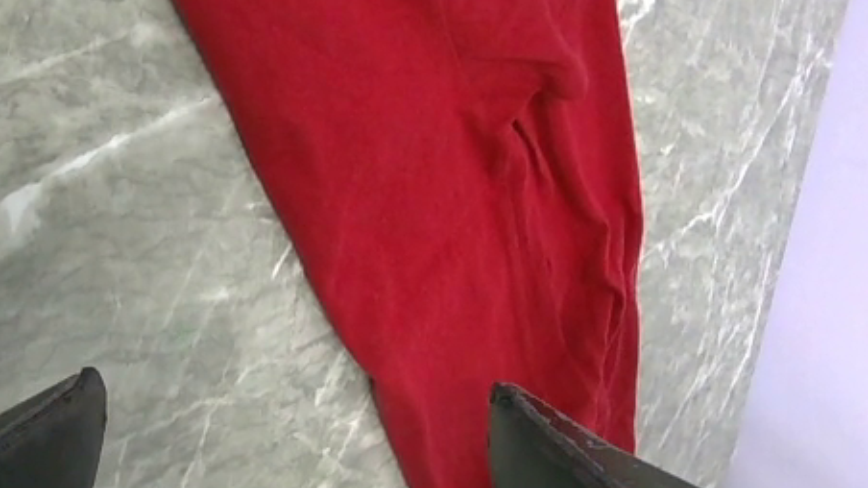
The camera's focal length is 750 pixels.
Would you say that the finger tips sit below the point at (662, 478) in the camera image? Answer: no
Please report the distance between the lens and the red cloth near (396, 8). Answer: about 284mm
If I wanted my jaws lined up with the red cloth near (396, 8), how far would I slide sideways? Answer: right 31mm
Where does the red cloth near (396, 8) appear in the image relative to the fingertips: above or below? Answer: above
